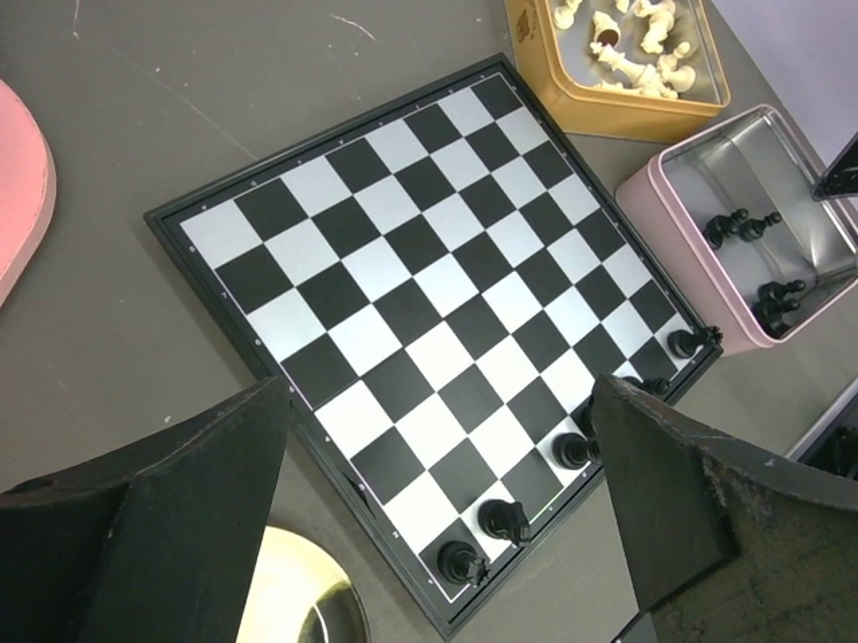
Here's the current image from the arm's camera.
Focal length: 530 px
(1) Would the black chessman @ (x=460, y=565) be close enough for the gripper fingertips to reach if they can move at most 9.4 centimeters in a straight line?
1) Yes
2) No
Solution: 2) No
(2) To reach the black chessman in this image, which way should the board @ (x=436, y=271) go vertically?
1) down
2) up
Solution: 1) down
